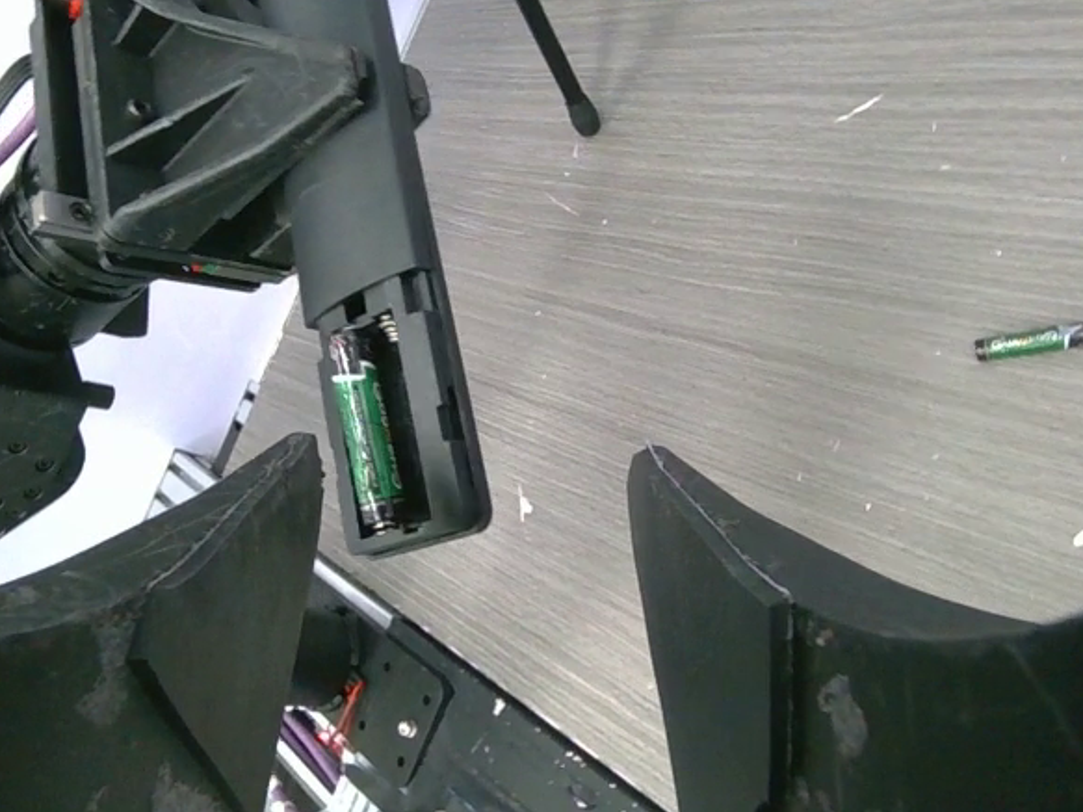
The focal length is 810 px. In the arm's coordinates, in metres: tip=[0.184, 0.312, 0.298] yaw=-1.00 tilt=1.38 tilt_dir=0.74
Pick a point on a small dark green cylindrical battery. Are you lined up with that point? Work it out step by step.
Small dark green cylindrical battery: at (1061, 337)
Going straight down, the gripper lands at: (906, 622)
Error right in the picture ≈ 0.086 m
Error up in the picture ≈ 0.109 m
Picture right, in the arm's axes = (cos(yaw), sin(yaw)) = (cos(-1.00), sin(-1.00)) = (0.540, -0.841)
Picture up, in the arm's axes = (-sin(yaw), cos(yaw)) = (0.841, 0.540)
Move = error right * picture right + error up * picture up = 0.086 * (0.540, -0.841) + 0.109 * (0.841, 0.540) = (0.138, -0.013) m
New position = tip + move = (0.184, 0.312) + (0.138, -0.013) = (0.322, 0.299) m
Length of the move = sqrt(0.138^2 + (-0.013)^2) = 0.139 m
Lined up (within 0.02 m)? 0.139 >= 0.02, so no
